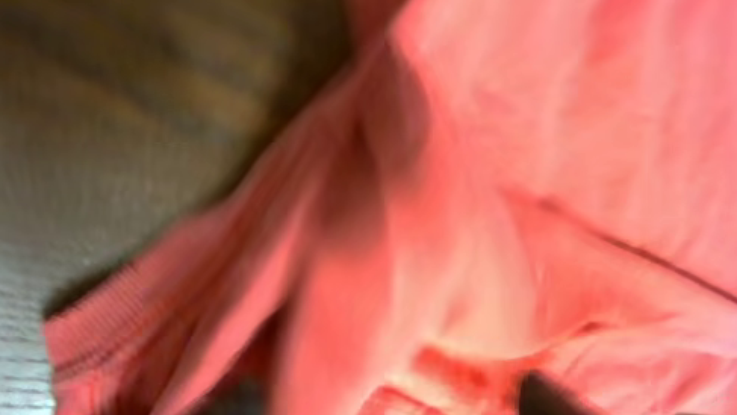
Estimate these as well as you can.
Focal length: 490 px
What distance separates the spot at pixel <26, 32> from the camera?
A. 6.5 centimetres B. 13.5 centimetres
B.
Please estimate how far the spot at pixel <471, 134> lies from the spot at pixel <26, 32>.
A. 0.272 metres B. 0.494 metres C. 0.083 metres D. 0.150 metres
D.
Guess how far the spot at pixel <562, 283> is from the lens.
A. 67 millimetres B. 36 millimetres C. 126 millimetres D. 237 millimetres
D.
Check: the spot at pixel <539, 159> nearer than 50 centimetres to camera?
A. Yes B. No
A.
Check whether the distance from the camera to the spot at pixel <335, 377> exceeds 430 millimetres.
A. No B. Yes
A.
